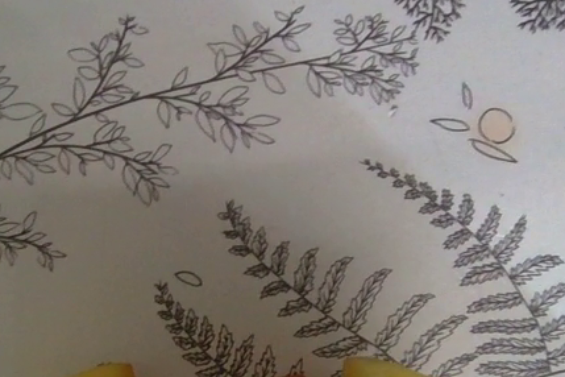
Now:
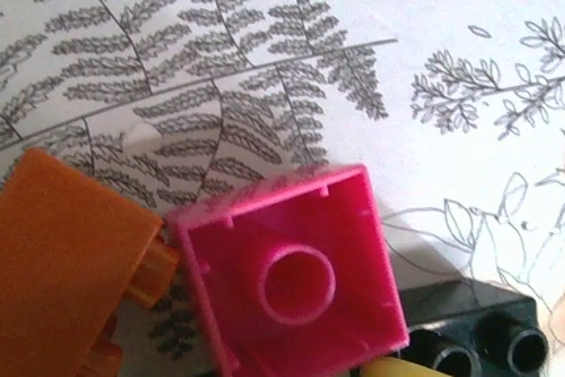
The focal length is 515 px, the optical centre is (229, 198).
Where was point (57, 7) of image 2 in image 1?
[478, 291]
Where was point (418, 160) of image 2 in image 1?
out of view
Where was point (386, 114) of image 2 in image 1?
out of view
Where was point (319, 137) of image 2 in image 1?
out of view
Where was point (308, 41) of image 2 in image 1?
out of view
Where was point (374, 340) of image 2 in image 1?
moved
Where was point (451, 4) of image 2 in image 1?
out of view
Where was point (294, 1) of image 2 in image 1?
out of view
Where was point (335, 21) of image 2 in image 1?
out of view
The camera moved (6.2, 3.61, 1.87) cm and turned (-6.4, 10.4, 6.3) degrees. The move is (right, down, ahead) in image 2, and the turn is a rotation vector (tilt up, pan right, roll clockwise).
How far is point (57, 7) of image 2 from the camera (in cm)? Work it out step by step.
In image 1: (478, 291)
Lens distortion: small
With the camera's turn undone = (478, 291) rotated by (6.4, -10.4, -6.3) degrees = (374, 208)
Disparity in x = 374 − 57 = 317 px
Pixels from centre = 374 − 229 = 145 px
Depth = (focal length × move right − pixels from centre × move ahead) / disparity = (515 × 6.2 − 145 × 1.87) / 317 = (3193 − 271.15) / 317 = 2921.85 / 317 = 9.2 cm
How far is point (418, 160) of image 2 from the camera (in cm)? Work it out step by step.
In image 1: out of view, so can't triangulate
Depth by eye ≈ 11.1 cm
